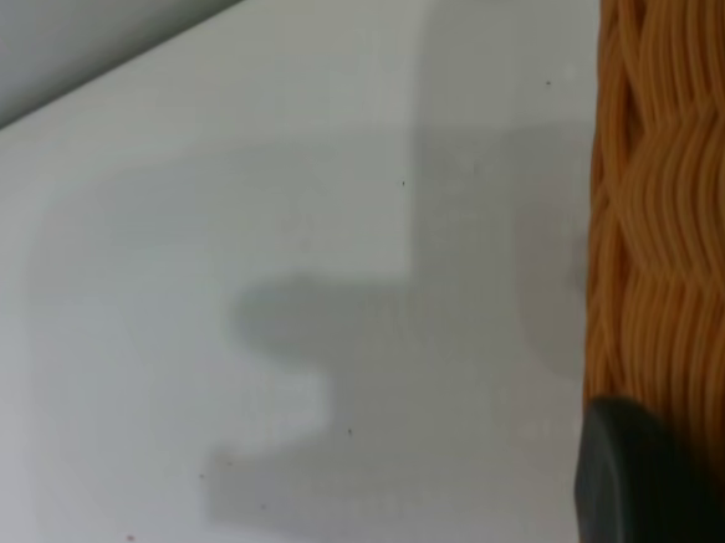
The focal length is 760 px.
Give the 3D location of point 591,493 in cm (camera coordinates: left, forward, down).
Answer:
(-3.6, 11.9, 3.5)

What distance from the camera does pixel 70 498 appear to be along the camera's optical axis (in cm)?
30.3

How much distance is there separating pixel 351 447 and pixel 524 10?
0.662 feet

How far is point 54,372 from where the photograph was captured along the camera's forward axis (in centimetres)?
31.2

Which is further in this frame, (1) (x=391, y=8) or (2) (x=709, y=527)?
(1) (x=391, y=8)

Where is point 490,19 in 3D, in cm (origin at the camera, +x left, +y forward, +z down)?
(-5.6, 33.6, -11.0)

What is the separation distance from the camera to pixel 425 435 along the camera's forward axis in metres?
0.304

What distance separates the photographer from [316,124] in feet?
1.085

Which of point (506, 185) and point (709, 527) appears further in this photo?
point (506, 185)

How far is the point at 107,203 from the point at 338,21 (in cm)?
12.7

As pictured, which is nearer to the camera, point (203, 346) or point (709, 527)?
point (709, 527)

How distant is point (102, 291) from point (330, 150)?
0.112 metres

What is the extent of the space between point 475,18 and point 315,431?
19.1cm

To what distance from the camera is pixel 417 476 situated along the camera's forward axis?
302 mm

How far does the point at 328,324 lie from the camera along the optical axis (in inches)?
12.34

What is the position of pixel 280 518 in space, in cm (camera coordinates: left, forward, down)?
(3.2, 30.0, 9.8)

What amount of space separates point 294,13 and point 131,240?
0.402 ft

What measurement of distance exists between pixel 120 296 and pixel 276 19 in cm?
13.9

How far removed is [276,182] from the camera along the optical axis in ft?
1.070

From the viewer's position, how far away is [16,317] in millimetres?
317

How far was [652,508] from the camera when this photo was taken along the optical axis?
0.312 feet
